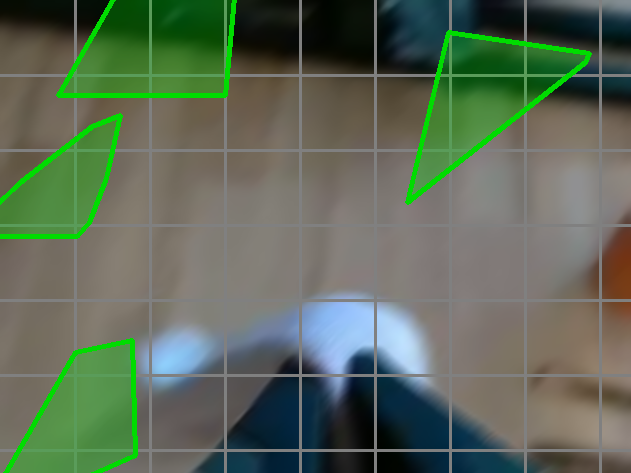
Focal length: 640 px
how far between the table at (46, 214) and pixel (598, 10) That's roughly 42.1 cm.
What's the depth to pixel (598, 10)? Approximately 50.0 cm.
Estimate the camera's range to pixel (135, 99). I'd estimate 42.9 cm.
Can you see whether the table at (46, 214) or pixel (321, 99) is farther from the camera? Pixel (321, 99) is deeper.
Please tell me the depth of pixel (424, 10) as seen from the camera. About 43.1 cm.
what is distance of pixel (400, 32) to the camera It's 44.2 cm away.
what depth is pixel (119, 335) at Pixel (119, 335) sits about 35.5 cm away.
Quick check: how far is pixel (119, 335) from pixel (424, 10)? 28.1 cm or so.
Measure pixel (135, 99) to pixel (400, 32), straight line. Approximately 18.2 cm.
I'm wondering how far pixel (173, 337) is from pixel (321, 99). Straight line: 19.3 cm.
